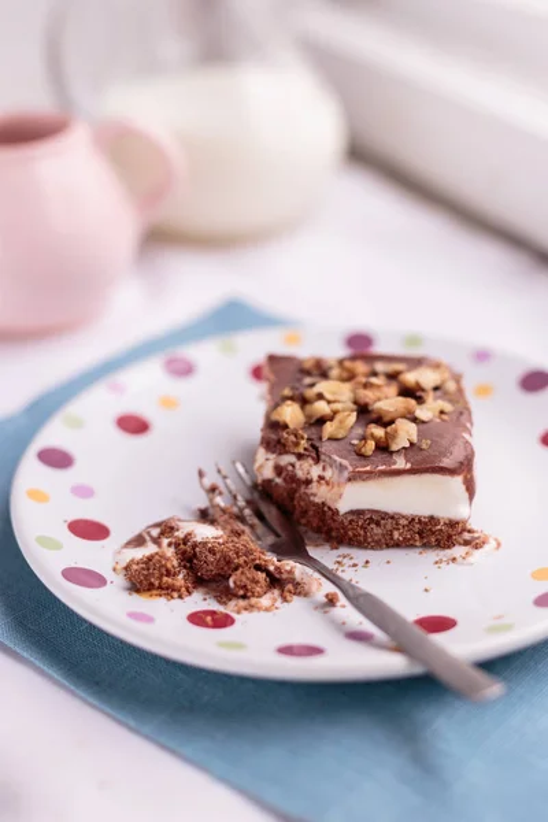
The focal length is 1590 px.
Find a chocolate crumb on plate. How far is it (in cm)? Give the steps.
Pixel: (210, 565)
Edge pixels: (119, 548), (317, 584)
Size in pixels = sqrt((317 - 119)^2 + (584 - 548)^2) = 201 px
Physical size: about 7.5 cm
Distance = focal length * physical size / size in pixels = 1590 * 7.5 / 201 = 59.3 cm
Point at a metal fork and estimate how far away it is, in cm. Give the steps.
Pixel: (356, 595)
Edge pixels: (200, 471), (491, 699)
Size in pixels = sqrt((491 - 200)^2 + (699 - 471)^2) = 370 px
Physical size: about 12.8 cm
Distance = focal length * physical size / size in pixels = 1590 * 12.8 / 370 = 55.0 cm
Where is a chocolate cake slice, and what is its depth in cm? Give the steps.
Pixel: (370, 448)
Edge pixels: (269, 402), (471, 497)
Size in pixels = sqrt((471 - 269)^2 + (497 - 402)^2) = 223 px
Physical size: about 8.9 cm
Distance = focal length * physical size / size in pixels = 1590 * 8.9 / 223 = 63.5 cm
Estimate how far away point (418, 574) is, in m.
0.604
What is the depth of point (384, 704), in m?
0.555
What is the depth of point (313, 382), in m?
0.669
